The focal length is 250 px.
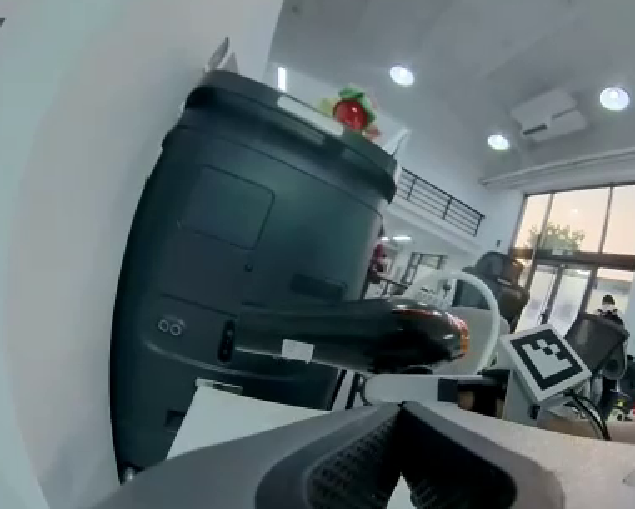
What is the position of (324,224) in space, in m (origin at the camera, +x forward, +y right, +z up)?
(0.560, 0.013, 0.065)

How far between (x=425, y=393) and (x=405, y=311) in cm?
7.9

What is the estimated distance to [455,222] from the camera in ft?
20.06

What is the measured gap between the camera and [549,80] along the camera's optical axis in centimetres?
288.2

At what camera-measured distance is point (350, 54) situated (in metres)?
4.74

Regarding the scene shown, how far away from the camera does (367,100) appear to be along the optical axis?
1.711 ft

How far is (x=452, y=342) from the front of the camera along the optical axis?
0.698 feet

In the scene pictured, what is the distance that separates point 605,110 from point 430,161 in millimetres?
4157

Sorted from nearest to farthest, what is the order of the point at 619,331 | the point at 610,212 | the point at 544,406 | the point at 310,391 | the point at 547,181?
the point at 544,406
the point at 310,391
the point at 619,331
the point at 610,212
the point at 547,181

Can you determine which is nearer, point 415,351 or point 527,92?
point 415,351

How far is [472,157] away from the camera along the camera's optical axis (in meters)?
5.70

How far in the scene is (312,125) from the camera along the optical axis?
1.593 ft

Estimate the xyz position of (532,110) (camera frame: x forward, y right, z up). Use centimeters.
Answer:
(354.2, 409.5, 315.2)

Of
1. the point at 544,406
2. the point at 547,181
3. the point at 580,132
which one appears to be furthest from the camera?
the point at 547,181

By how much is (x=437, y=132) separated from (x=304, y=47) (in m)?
3.75

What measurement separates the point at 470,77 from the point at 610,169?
3510mm

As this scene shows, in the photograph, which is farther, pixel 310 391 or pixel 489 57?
pixel 489 57

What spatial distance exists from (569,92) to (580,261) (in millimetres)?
3483

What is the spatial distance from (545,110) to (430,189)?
329.3 centimetres

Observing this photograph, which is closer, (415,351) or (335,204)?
(415,351)

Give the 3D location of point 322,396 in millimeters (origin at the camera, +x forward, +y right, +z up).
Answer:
(614, -4, -367)

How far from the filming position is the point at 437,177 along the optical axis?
588.1cm

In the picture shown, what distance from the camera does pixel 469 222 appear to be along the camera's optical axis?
20.039ft
